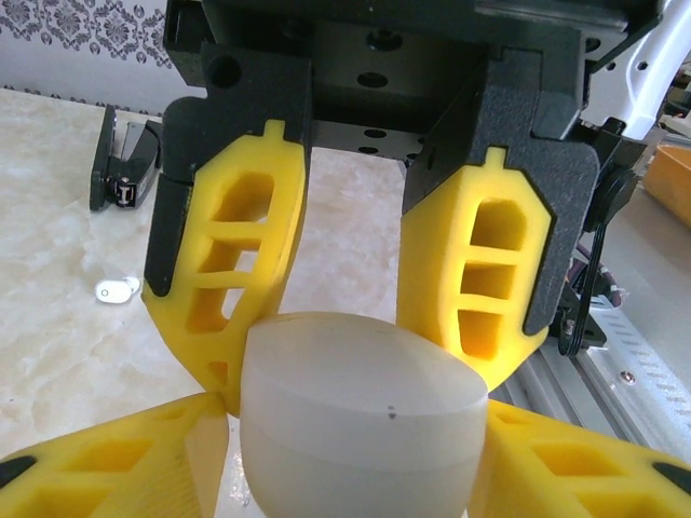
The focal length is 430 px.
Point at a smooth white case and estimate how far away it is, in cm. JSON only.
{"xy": [362, 422], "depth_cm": 5.6}
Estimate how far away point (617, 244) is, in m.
0.509
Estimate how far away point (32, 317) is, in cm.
25.2
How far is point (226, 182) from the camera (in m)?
0.081
